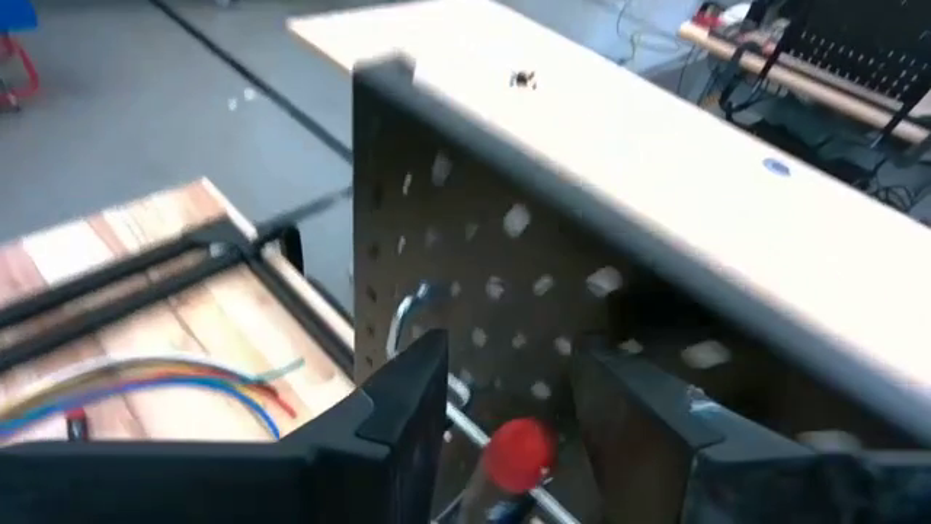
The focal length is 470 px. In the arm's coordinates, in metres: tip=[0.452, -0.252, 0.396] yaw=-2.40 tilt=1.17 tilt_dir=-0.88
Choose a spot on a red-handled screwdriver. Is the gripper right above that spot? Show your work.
Red-handled screwdriver: at (512, 454)
Going straight down, the gripper lands: below the picture
Gap right in the picture ≈ 0.001 m
Gap up in the picture ≈ -0.020 m (measured parallel to the ground, though from here the point appears above the landing spot)
Picture right, in the arm's axes = (cos(yaw), sin(yaw)) = (cos(-2.40), sin(-2.40)) = (-0.737, -0.675)
Picture up, in the arm's axes = (-sin(yaw), cos(yaw)) = (0.675, -0.737)
Move = gap right × picture right + gap up × picture up = 0.001 × (-0.737, -0.675) + (-0.020) × (0.675, -0.737) = (-0.014, 0.014) m
New position = tip + move = (0.452, -0.252) + (-0.014, 0.014) = (0.438, -0.238) m
Length of the move = √((-0.014)² + 0.014²) = 0.01980 m
Lined up (within 0.02 m)? 0.01980 < 0.02, so yes
